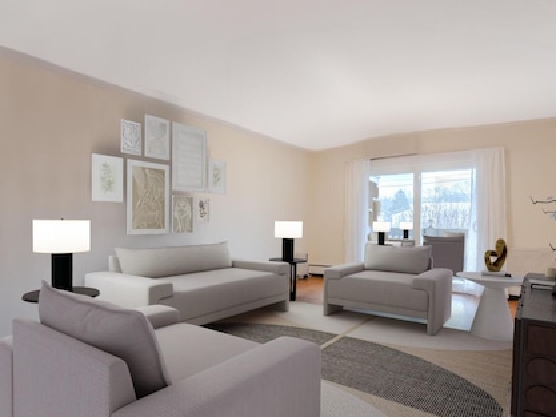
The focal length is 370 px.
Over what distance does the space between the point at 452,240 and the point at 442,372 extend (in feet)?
11.4

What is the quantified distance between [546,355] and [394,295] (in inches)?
84.3

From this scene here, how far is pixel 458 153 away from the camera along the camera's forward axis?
6.10 metres

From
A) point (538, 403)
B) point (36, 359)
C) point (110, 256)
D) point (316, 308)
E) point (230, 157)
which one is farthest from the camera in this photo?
point (230, 157)

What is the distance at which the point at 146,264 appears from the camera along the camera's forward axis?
3.43 meters

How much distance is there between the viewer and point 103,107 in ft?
11.6

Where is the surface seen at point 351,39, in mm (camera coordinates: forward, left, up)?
(3379, -577, 1408)

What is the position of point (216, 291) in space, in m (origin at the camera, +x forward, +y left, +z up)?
(3.34, 0.58, -0.76)

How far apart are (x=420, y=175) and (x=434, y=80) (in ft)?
7.59

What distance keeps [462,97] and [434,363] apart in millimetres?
3297

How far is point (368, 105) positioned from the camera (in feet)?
16.9

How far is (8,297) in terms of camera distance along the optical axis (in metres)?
2.69

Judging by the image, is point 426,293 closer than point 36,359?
No

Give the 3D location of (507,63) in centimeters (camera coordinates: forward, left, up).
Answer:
(396, -207, 133)

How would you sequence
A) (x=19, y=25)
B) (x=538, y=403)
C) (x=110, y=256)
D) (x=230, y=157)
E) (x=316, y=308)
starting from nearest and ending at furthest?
(x=538, y=403)
(x=19, y=25)
(x=110, y=256)
(x=316, y=308)
(x=230, y=157)

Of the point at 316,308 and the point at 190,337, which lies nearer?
the point at 190,337

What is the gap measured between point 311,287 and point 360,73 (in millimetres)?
3137

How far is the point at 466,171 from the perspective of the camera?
20.0 feet

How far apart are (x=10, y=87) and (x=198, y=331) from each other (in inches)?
98.4

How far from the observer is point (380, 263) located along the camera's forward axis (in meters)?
4.52

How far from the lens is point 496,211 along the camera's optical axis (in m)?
5.75

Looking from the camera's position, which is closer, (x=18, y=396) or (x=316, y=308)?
(x=18, y=396)

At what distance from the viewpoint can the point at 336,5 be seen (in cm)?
285
